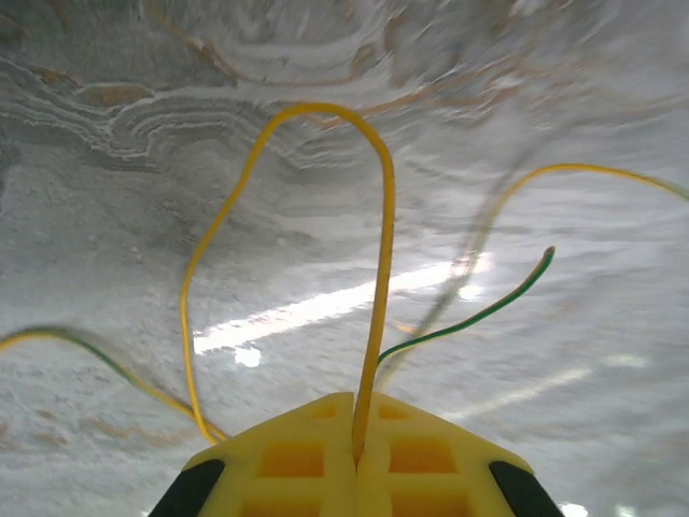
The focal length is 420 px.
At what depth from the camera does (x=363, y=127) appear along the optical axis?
0.12 m

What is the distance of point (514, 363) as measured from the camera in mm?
170

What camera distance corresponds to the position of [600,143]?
5.72 inches

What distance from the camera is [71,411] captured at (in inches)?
5.06

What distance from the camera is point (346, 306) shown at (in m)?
0.14

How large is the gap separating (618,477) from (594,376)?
0.08 m

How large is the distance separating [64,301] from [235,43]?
0.08 metres

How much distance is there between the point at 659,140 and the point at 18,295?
0.21 metres

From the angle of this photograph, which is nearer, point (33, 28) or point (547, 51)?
point (33, 28)

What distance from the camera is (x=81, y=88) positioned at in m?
0.10

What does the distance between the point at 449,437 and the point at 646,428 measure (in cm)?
20.0

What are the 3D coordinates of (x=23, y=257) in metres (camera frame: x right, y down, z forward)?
(-0.086, 0.000, 0.111)

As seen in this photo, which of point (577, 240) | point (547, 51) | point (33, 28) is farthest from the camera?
point (577, 240)

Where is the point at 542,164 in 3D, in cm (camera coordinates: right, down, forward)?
(6.5, -3.2, 14.2)

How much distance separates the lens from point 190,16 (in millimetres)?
102

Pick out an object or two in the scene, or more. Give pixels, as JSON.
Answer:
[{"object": "looped yellow cable", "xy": [384, 215]}]

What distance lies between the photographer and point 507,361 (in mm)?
169

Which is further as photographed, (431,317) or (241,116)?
(431,317)
